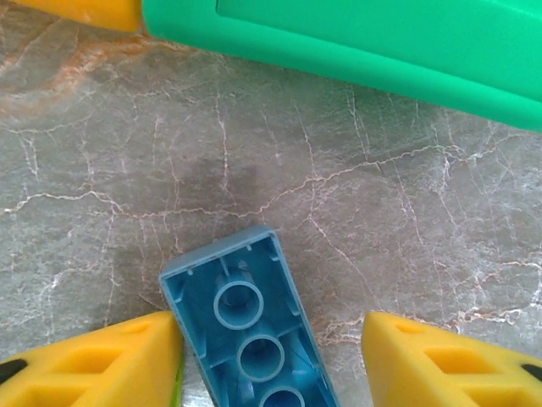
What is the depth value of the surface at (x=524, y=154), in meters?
0.126
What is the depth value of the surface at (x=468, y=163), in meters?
0.122
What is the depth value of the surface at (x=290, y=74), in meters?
0.110
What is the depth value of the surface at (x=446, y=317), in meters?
0.123
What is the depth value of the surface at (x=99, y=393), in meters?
0.054
